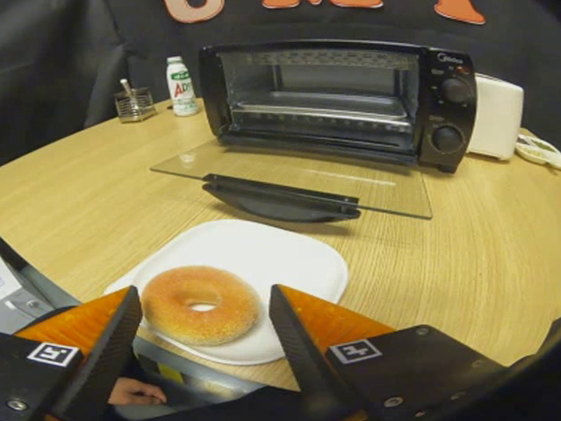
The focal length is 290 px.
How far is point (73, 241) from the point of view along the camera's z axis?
9.25 inches

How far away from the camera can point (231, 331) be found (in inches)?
5.51

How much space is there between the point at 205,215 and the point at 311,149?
0.190 metres

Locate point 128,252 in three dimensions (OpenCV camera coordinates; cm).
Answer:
(-13.1, 4.6, 22.8)

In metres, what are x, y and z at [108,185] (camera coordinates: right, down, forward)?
(-0.238, -0.037, 0.350)

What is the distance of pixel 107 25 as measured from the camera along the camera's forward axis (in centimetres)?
75.8

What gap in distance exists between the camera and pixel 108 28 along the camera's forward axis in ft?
2.516

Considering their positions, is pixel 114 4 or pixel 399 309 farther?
pixel 114 4

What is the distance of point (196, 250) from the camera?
0.224 m

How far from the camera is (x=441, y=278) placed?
0.199 meters

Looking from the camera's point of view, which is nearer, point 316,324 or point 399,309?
point 316,324

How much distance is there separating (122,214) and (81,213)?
0.062 meters

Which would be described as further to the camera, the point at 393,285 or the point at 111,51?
the point at 111,51

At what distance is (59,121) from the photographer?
0.769m

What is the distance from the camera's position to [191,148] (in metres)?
0.461

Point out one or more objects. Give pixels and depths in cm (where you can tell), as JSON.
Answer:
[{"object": "wire holder", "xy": [135, 103]}, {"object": "black toaster oven", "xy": [337, 100]}, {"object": "small bottle", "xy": [181, 85], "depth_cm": 65.4}, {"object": "wooden table", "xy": [503, 252]}, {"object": "white plate", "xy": [283, 261]}, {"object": "golden bagel", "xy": [201, 303]}]

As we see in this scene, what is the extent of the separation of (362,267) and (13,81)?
1109mm

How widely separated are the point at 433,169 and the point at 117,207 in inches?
15.99
